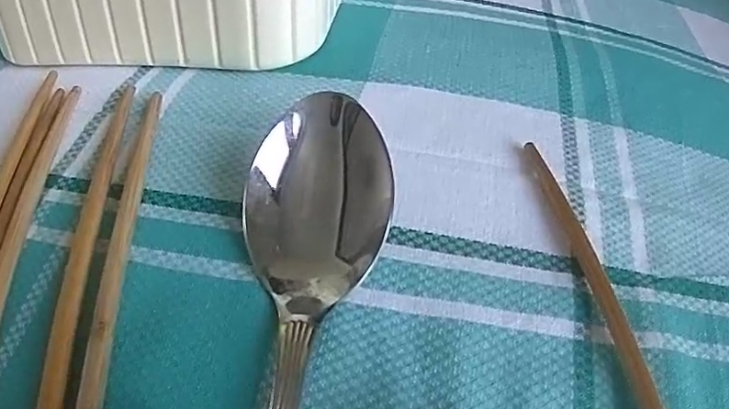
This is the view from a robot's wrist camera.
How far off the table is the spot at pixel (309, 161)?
0.7 inches
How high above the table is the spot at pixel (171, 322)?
0.0 inches
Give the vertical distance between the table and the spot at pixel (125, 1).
1.3 inches
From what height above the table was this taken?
4.7 inches
